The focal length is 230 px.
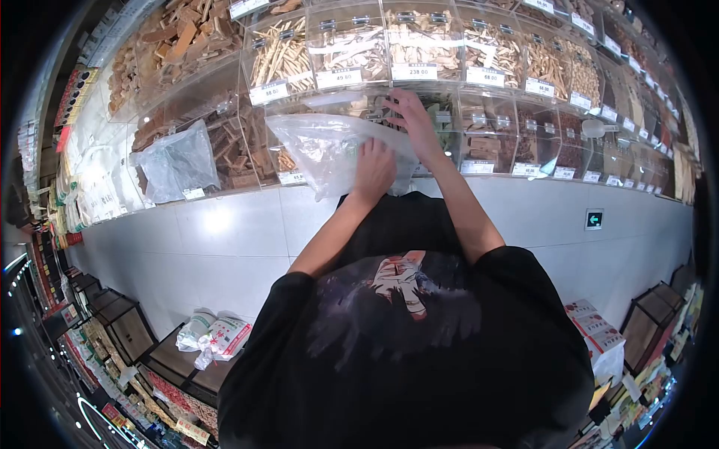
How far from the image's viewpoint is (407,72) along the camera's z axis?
1.349 feet

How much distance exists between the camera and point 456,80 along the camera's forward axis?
417 mm

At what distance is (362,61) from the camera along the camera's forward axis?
44.8cm

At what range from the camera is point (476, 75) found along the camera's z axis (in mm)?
387

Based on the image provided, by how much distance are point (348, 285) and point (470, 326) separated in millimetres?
171

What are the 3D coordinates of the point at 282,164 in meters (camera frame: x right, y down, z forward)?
(-0.209, -0.186, 0.616)

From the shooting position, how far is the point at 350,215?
17.55 inches

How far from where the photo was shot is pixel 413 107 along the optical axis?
32.8 centimetres

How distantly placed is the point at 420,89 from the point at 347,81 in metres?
0.19

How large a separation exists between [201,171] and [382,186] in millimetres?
563

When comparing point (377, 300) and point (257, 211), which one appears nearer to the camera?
point (377, 300)

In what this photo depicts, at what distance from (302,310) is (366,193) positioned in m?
0.26

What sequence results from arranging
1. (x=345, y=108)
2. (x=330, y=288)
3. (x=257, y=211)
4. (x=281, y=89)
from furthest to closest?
(x=257, y=211), (x=345, y=108), (x=281, y=89), (x=330, y=288)

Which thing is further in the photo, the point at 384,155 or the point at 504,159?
the point at 504,159

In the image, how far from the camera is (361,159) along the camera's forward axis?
47.6 cm

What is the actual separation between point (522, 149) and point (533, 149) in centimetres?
6.5

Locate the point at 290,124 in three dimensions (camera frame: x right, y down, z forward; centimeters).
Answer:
(-15.5, -24.7, 48.9)

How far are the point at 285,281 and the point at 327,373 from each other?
0.650 ft

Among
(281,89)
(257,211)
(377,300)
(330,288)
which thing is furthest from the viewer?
(257,211)

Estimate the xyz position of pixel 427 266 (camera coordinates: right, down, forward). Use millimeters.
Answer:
(104, 55, 329)

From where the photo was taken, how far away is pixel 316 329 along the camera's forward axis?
0.26 metres

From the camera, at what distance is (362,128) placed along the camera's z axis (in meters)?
0.47
